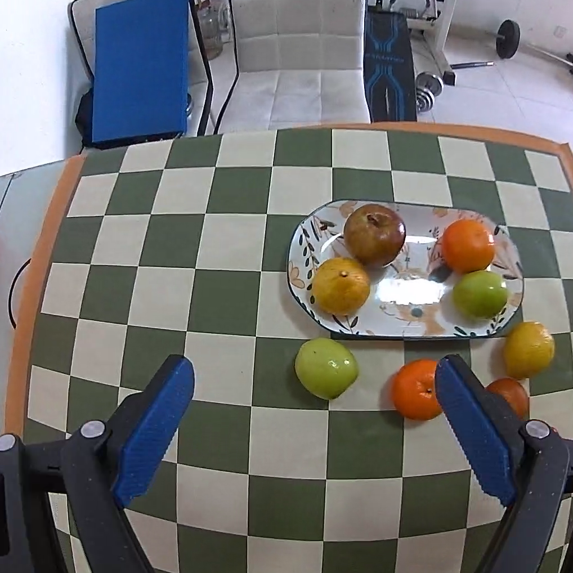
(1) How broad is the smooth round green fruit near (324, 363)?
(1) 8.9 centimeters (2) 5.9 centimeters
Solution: (2) 5.9 centimeters
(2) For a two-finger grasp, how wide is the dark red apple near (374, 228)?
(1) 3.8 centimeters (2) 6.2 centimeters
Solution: (2) 6.2 centimeters
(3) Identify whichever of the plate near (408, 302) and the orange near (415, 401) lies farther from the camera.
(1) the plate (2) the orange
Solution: (1) the plate
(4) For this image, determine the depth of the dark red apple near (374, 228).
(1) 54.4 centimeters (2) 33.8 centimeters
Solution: (2) 33.8 centimeters
